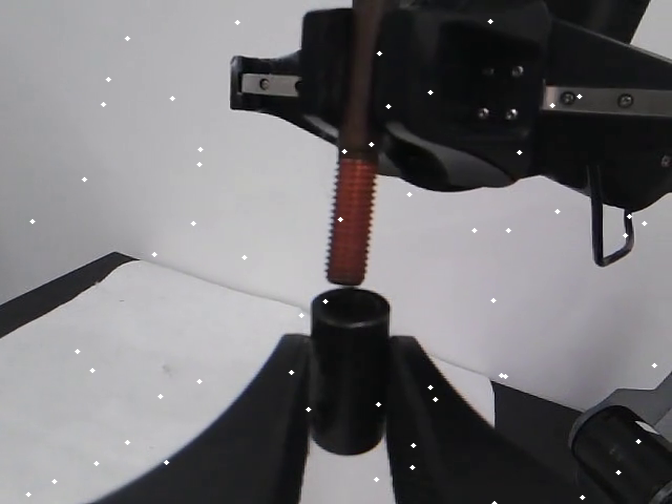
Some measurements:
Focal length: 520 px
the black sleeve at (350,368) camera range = 4.3 inches
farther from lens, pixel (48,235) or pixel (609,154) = pixel (48,235)
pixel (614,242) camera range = 22.3 inches
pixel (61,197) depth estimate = 29.9 inches
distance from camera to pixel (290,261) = 27.7 inches
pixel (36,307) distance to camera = 26.0 inches
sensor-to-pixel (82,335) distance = 24.8 inches
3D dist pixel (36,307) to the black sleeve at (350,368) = 26.6 inches
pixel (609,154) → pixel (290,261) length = 21.8 inches
